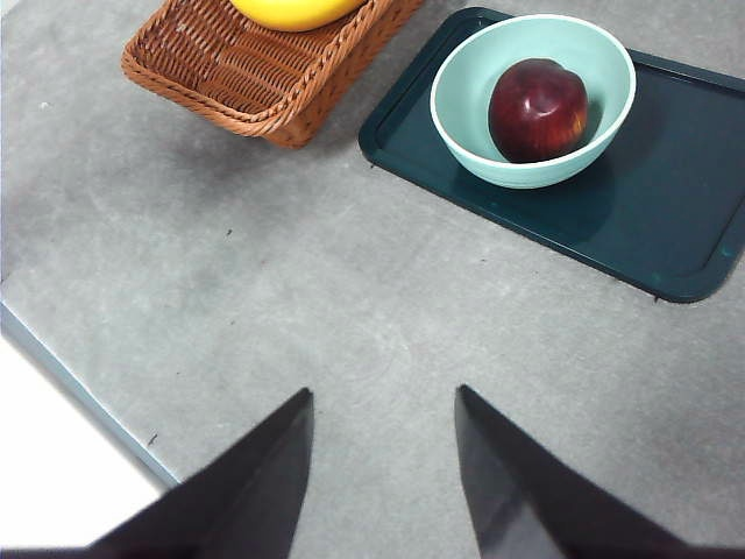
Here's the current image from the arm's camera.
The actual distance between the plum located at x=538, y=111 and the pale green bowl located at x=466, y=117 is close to 0.062 m.
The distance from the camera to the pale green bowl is 0.364 m.
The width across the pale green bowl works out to 0.119 m.
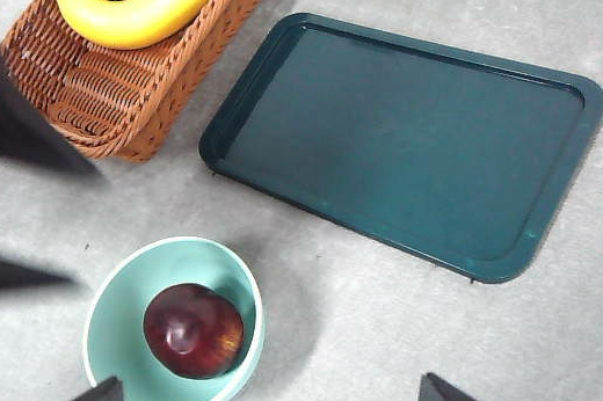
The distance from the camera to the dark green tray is 0.384 m.
